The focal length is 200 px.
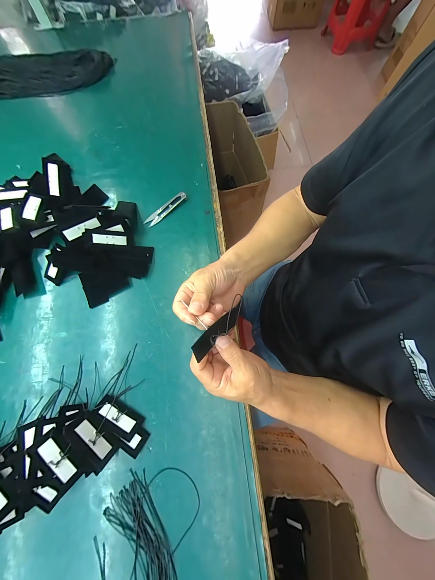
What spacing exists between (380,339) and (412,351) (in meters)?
0.03

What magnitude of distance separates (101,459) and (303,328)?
36.1 cm

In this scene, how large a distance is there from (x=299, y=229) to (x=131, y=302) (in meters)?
0.34

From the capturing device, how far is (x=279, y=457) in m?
0.70

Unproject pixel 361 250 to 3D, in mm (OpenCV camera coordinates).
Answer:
(161, -44, 223)

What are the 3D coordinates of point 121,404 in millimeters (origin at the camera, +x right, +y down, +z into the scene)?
(-149, 178, 311)

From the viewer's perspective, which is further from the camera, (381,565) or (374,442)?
(381,565)

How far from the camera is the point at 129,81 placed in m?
0.52

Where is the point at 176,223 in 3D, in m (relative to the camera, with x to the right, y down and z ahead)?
(-0.084, -0.134, 0.405)

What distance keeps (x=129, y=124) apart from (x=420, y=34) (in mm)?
1924

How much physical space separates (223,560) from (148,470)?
0.14 meters

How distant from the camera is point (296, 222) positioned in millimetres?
361

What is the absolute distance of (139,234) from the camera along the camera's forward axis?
15.84 inches

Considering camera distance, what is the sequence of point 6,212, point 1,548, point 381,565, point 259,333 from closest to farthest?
point 1,548
point 6,212
point 259,333
point 381,565

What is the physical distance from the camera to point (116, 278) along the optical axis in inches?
14.71

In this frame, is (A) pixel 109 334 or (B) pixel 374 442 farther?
(A) pixel 109 334

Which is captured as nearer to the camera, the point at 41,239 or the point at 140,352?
the point at 140,352

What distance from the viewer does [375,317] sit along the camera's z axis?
211 millimetres

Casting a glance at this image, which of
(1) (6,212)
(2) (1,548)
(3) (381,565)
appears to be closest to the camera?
(2) (1,548)

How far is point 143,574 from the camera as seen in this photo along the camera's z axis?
0.26 meters

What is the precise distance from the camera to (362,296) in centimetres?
22.1

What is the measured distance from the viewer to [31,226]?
0.36 meters

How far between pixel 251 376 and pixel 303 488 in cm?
53.7
